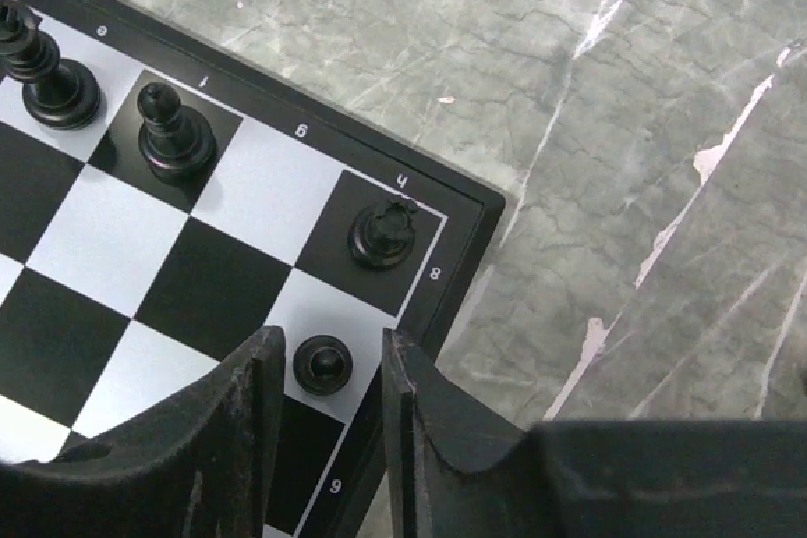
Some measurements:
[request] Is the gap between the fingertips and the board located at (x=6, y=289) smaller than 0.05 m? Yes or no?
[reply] No
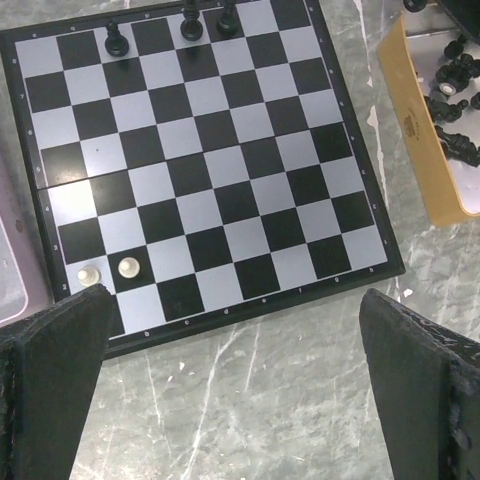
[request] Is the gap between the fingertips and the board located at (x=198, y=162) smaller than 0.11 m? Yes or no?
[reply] No
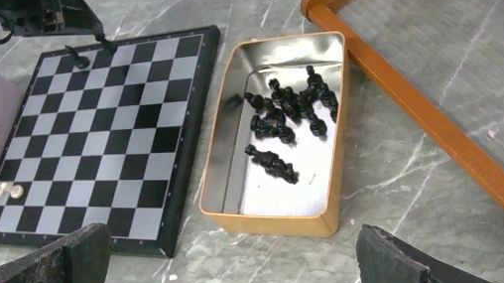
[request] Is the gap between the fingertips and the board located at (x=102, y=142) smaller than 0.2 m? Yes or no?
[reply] No
